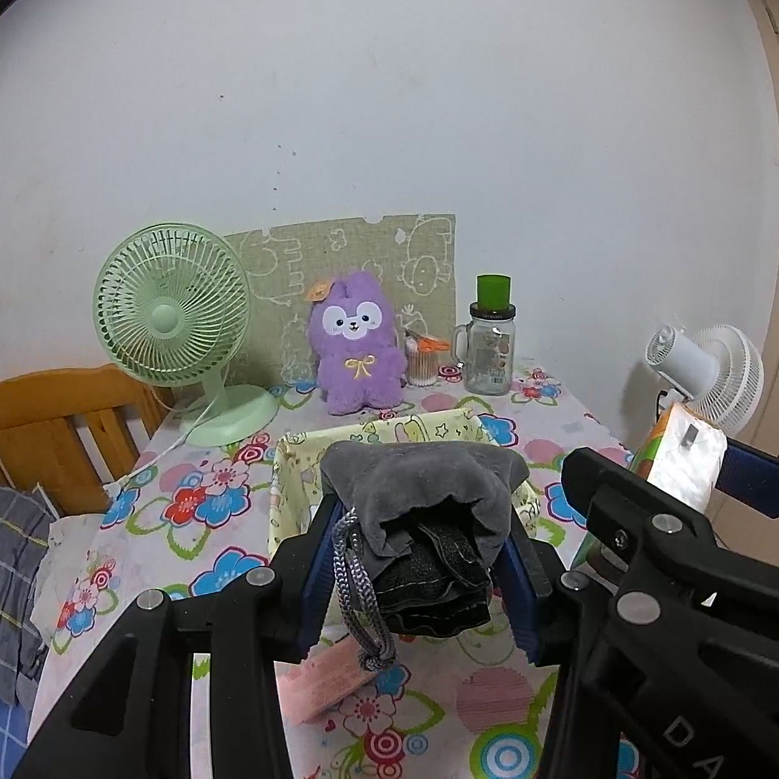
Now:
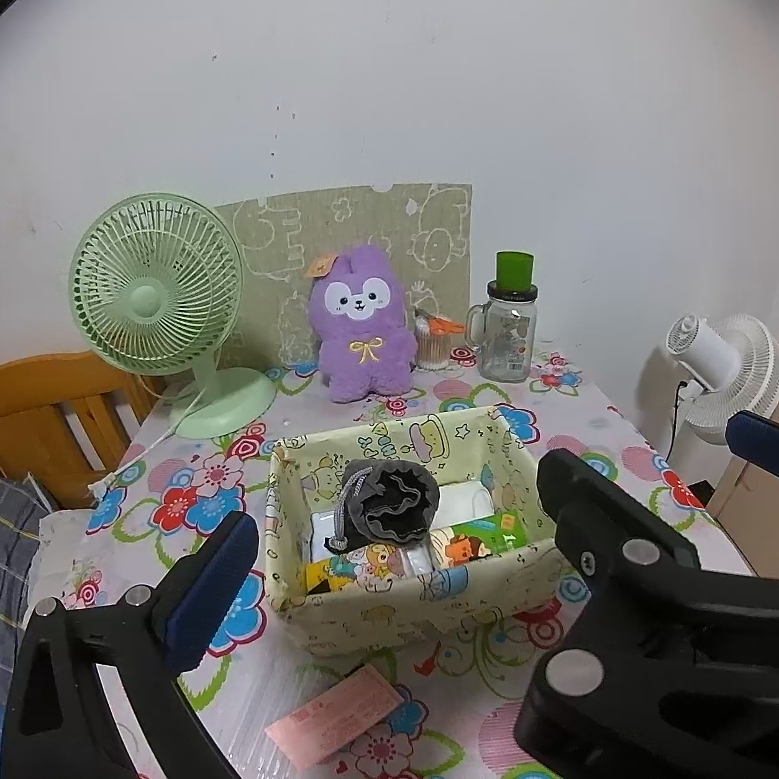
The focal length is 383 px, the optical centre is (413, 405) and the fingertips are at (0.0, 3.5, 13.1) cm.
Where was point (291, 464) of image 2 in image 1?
[292, 458]
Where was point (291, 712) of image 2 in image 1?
[286, 672]
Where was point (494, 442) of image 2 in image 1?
[471, 440]
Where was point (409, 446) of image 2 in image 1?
[394, 443]
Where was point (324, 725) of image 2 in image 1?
[314, 684]
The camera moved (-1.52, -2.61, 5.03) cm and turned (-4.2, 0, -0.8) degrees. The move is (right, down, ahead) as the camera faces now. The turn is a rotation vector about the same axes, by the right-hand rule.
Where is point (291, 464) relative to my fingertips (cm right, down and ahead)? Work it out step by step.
In image 1: (292, 458)
Lens distortion: small
With the camera's turn undone = (292, 458) rotated by (4.2, 0, 0.8) degrees = (292, 428)
Parallax in y = 428 - 464 = -36 px
Pixels from centre = 428 - 405 = 23 px
Depth = (focal length * move down - pixels from centre * move ahead) / parallax = (383 * (-2.61) - 23 * 5.03) / (-36) = (-999.63 - 115.69) / (-36) = -1115.32 / (-36) = 31.0 cm
Right of the camera ~ -10.4 cm
Down from the camera ~ 5.0 cm
Offset = (right, down, depth) - fingertips = (-10.4, 5.0, 31.0) - (0.0, 3.5, 13.1) = (-10.4, 1.5, 17.9) cm
Between the fingers? no
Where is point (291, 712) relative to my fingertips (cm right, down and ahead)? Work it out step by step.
In image 1: (286, 672)
Lens distortion: too large to triangulate
Depth ~ 18.3 cm
Right of the camera ~ -8.1 cm
Down from the camera ~ 20.3 cm
Offset = (right, down, depth) - fingertips = (-8.1, 20.3, 18.3) - (0.0, 3.5, 13.1) = (-8.1, 16.8, 5.2) cm
Between the fingers? no
